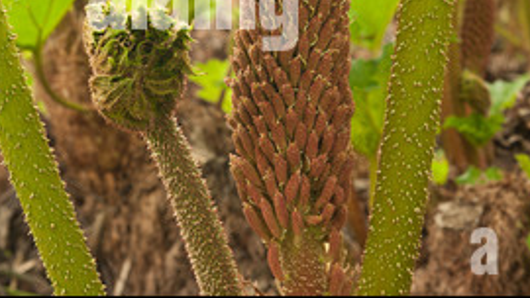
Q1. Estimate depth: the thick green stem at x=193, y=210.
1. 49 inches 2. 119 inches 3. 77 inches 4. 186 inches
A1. 1.

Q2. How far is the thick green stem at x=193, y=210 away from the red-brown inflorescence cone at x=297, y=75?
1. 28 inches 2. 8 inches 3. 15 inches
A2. 2.

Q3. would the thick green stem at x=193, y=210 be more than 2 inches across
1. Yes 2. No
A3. 2.

